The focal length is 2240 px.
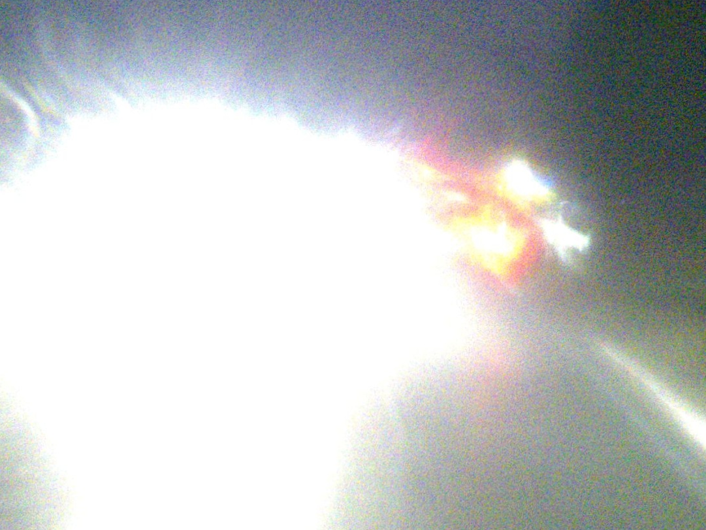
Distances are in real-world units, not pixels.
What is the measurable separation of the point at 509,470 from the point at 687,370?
4.95 m

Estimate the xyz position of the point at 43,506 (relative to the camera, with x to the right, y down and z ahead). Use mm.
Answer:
(-1455, 1129, 10613)

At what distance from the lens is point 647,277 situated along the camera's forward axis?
29516 mm

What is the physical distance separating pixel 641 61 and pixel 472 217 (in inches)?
442

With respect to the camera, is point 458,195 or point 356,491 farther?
point 458,195

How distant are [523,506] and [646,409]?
15.0ft

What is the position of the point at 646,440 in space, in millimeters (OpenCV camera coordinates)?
(1819, 1077, 13795)

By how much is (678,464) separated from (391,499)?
2555mm

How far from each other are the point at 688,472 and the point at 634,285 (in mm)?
16412

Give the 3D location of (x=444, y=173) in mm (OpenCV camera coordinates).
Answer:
(1110, -1103, 27226)

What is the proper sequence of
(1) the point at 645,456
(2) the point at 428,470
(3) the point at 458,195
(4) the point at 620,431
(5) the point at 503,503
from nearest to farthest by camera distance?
(5) the point at 503,503, (2) the point at 428,470, (1) the point at 645,456, (4) the point at 620,431, (3) the point at 458,195

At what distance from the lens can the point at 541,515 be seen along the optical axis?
34.0ft

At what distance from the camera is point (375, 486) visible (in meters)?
11.0

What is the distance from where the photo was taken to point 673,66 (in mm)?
34197

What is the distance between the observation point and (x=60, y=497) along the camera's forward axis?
1120 centimetres

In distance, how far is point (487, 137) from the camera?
88.9ft

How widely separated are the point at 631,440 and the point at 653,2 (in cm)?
2471

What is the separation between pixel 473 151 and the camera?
89.1ft

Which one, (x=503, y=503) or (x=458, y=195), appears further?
(x=458, y=195)

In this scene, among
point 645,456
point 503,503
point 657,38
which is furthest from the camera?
point 657,38

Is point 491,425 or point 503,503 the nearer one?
point 503,503

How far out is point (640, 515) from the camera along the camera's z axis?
33.8 ft

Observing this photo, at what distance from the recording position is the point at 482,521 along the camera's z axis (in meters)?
10.3
